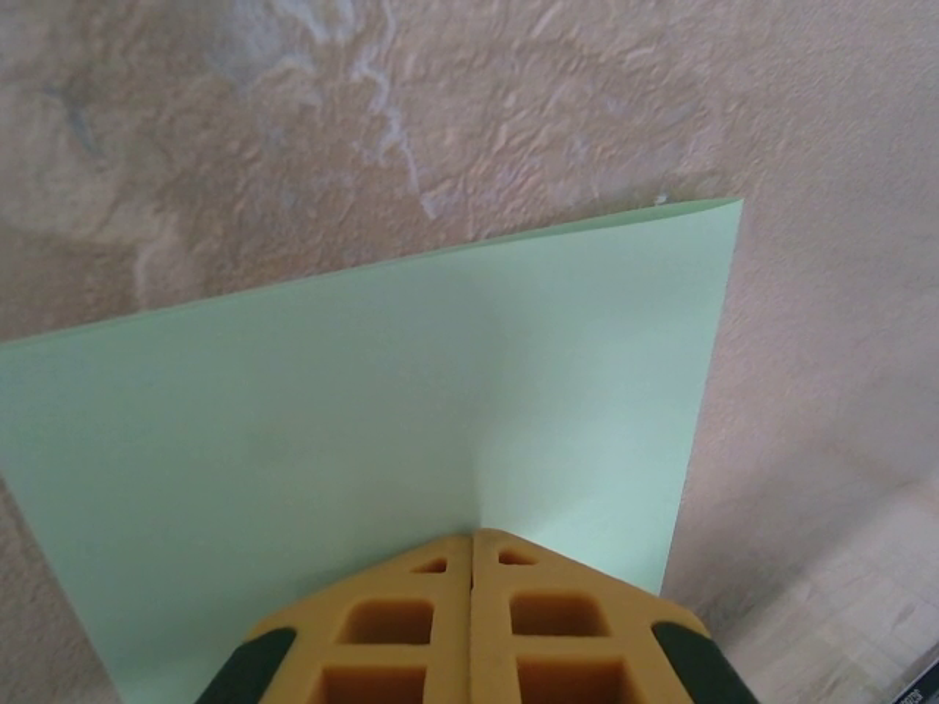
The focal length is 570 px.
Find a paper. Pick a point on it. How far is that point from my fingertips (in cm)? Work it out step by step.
Where the fingertips would meet: at (468, 557), depth ≈ 9.4 cm
Paper: at (210, 458), depth ≈ 6.4 cm
Ahead = object depth - fingertip depth = 6.4 - 9.4 = -3.0 cm
Right of the fingertips ≈ -2.9 cm
Down from the fingertips ≈ -2.2 cm
Distance = √(ahead² + right² + down²) = √((-3.0)² + (-2.9)² + (-2.2)²) = 4.7 cm
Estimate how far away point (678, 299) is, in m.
0.093
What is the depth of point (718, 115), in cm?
8.3
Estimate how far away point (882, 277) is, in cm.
12.9
